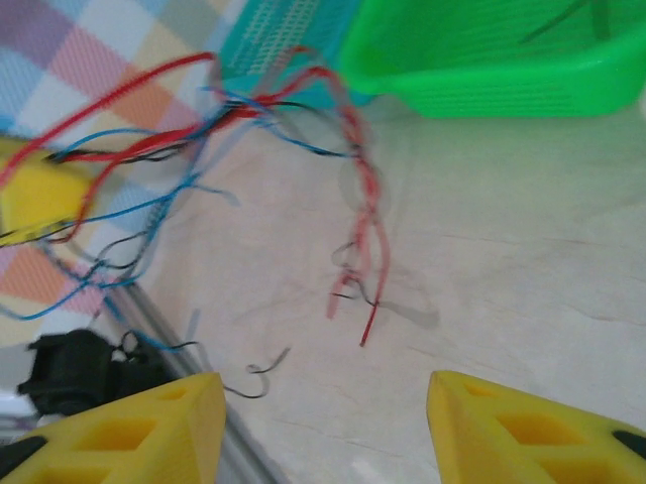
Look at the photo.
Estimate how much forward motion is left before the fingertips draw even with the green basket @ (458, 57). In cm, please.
Around 37.8 cm forward.

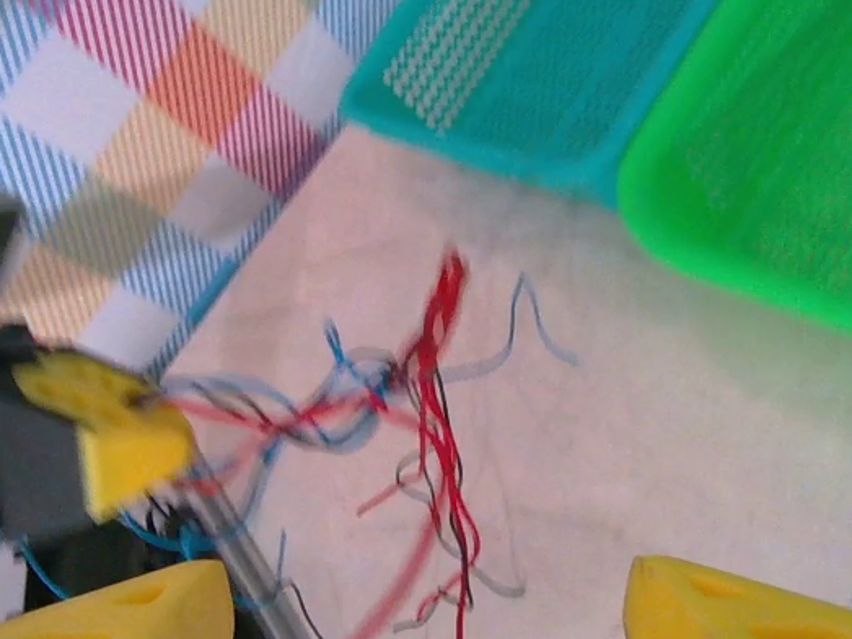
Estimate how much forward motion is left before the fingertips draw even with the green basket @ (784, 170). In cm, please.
Around 32.6 cm forward.

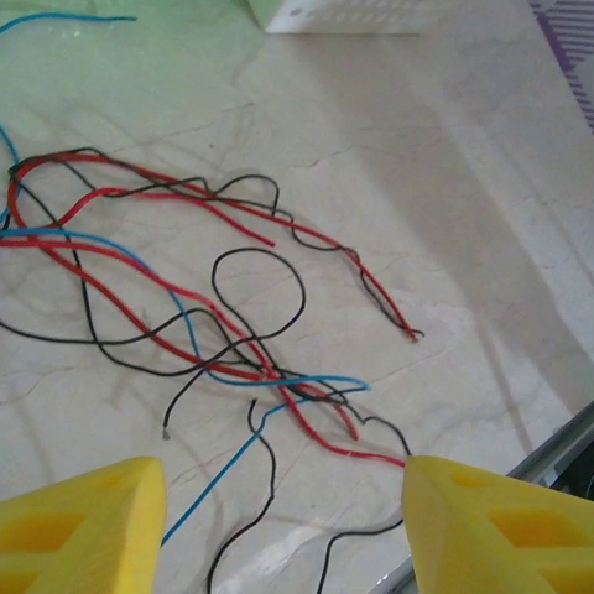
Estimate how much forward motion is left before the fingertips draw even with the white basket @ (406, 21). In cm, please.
Around 38.0 cm forward.

